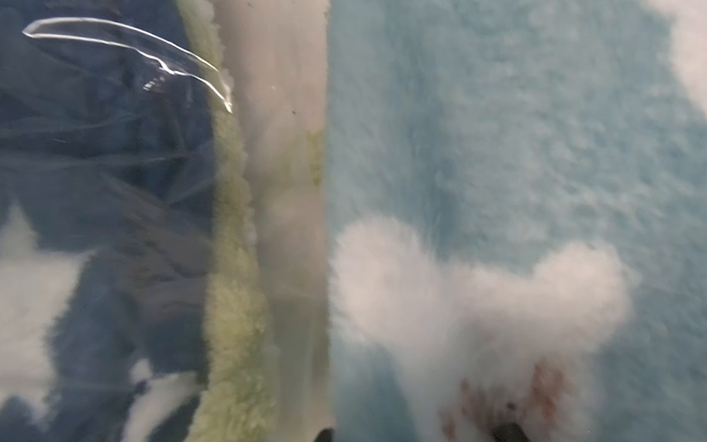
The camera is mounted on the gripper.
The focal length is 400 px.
As for the point at (20, 275) and the point at (509, 195), the farther away is the point at (20, 275).
The straight-line distance between the point at (509, 195) and the folded light blue bear-print blanket at (636, 214) is 1.1 in.
The distance from the point at (593, 164) to the point at (648, 343) is 1.6 in.
The direct distance between the point at (521, 145) and the point at (497, 203) works out to 0.6 in.
Going straight from the point at (660, 17) to the point at (20, 275) covers 6.9 in.
Relative to the camera, the folded light blue bear-print blanket at (636, 214) sits at a depth of 3.3 in.
The distance from the camera to the point at (521, 145) is 3.6 in.
Measured from the camera, the point at (660, 17) is 3.3 in away.
